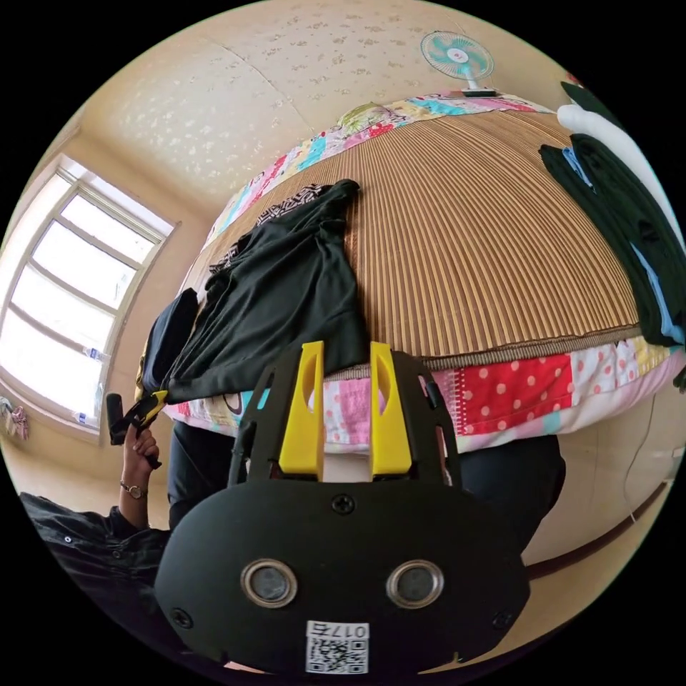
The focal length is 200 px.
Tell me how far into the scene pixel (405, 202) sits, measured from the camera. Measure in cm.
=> From the viewpoint of this photo, pixel (405, 202) is 25.5 cm away.
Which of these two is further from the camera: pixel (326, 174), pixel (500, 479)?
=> Between pixel (326, 174) and pixel (500, 479), the greater distance from the camera belongs to pixel (326, 174).
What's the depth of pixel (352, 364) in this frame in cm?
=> The z-distance from the camera to pixel (352, 364) is 19.6 cm.
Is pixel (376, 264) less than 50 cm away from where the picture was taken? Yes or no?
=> Yes
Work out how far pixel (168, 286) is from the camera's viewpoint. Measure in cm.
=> In this image, the depth of pixel (168, 286) is roughly 118.8 cm.
